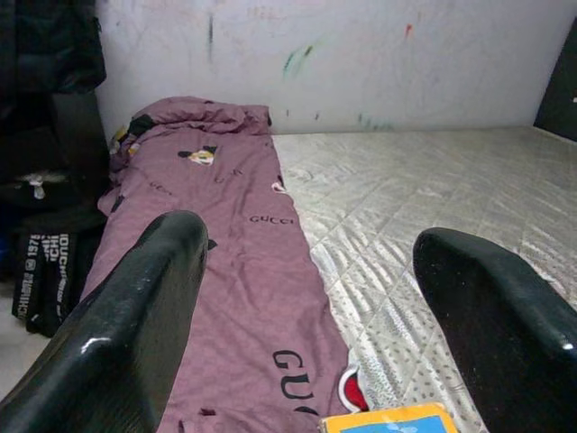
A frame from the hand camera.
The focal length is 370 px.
Assess if the surface at x=401, y=258 is at a larger distance from the camera than the surface at x=350, y=386.
yep
Give me the direct distance from the surface at x=554, y=205 to the surface at x=401, y=258. Answer in cm. Reply in plain English.
Just about 56.7 cm.
More than 17 cm between the camera and the surface at x=151, y=246?
nope
I want to know how far the surface at x=242, y=50 is from the camera. Answer in cm. Reply in plain English.
About 127.3 cm.
Distance of the surface at x=470, y=247 from the lens (cm)? Reply in plain English.
It's about 8.2 cm away.
Camera-to-surface at x=554, y=205 range (cm)? Reply in plain English.
About 100.3 cm from the camera.
Depth of the surface at x=282, y=29 from the viewer (cm)? Reply in plain English.
127.1 cm, roughly.
